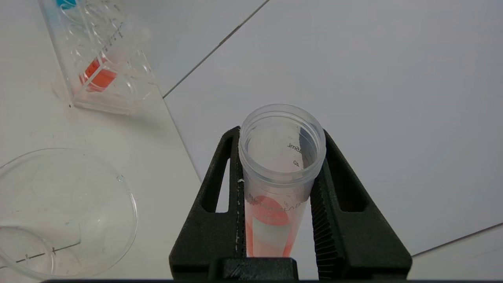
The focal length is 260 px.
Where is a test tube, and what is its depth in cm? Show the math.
Pixel: (130, 36)
Endpoints: (88, 86), (141, 22)
Apparent size = √((141 - 88)² + (86 - 22)²) = 83 px
Actual size ≈ 9.7 cm
Depth = focal length × actual size / apparent size = 260 × 9.7 / 83 = 30.4 cm
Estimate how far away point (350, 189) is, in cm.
9.2
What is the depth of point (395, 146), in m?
0.306
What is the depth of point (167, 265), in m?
0.293
